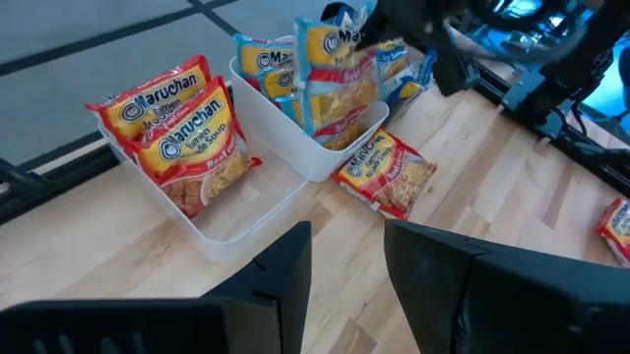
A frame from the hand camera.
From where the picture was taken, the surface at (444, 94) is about 285 mm away.
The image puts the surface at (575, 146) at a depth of 627 mm.
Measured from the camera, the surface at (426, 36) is 278 mm away.
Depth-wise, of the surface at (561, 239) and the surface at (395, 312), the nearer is the surface at (395, 312).
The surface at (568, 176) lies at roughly 603 mm from the camera.
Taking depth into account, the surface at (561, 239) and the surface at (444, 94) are 392 mm apart.
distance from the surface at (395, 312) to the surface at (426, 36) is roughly 294 mm
